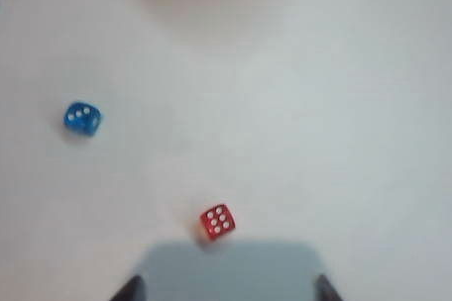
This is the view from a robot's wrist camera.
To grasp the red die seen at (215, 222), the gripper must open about 12mm.
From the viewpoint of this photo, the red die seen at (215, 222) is 185mm away.
